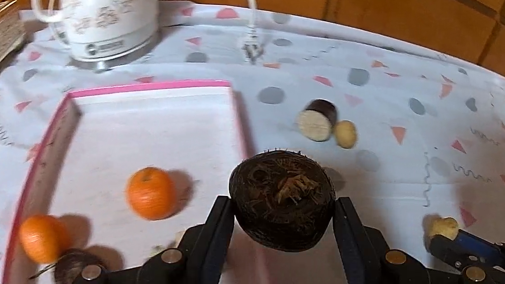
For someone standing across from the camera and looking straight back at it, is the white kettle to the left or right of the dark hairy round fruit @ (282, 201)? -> right
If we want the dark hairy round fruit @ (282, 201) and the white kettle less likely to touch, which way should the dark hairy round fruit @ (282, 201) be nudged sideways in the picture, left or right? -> right
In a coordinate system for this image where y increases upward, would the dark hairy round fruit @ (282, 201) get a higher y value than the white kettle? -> no
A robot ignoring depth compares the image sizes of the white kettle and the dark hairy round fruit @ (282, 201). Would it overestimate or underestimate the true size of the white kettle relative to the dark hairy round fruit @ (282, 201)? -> underestimate
